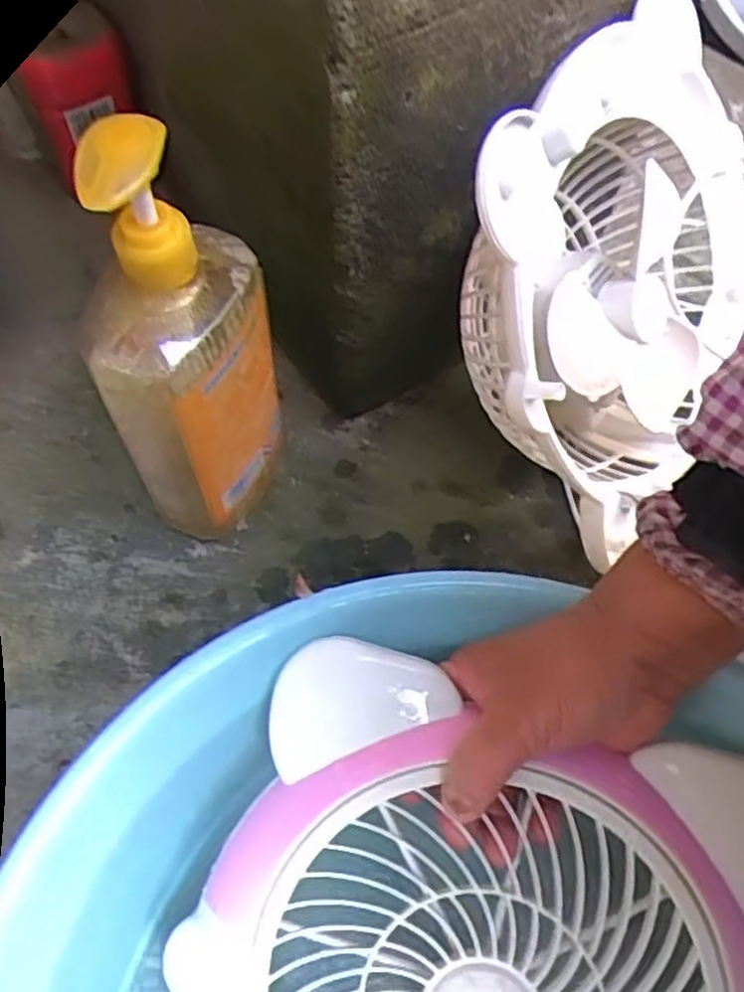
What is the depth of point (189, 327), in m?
0.388
